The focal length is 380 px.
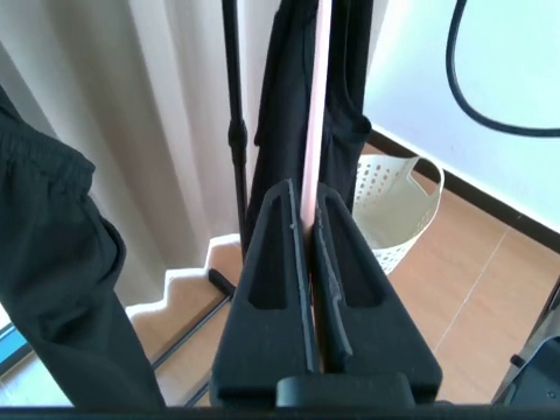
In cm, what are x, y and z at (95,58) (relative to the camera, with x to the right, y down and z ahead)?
(-31.6, -25.9, 63.5)

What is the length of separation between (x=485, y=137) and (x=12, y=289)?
56.44 inches

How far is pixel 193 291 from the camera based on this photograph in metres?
1.322

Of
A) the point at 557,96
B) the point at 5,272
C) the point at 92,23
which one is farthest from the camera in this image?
the point at 557,96

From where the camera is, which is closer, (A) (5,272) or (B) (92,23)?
(A) (5,272)

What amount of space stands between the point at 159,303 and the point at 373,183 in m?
0.850

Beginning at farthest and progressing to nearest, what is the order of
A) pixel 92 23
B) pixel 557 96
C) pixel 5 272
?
pixel 557 96, pixel 92 23, pixel 5 272

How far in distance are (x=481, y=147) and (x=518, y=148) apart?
12.2 centimetres

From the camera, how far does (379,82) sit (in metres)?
1.497

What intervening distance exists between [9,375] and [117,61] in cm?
103.7

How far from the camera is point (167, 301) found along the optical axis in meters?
1.292

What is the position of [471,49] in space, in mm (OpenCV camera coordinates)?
(603, -505, 1188)

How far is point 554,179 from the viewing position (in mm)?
1240

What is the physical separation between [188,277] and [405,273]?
772mm

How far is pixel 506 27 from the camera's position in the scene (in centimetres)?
108.8

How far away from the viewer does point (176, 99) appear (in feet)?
2.667

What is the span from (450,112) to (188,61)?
1.005m

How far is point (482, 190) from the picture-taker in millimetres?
1442

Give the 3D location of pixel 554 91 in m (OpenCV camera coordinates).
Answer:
(0.797, -0.344, 1.098)

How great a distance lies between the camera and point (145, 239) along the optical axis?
107.5 cm

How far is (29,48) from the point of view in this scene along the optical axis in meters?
0.557
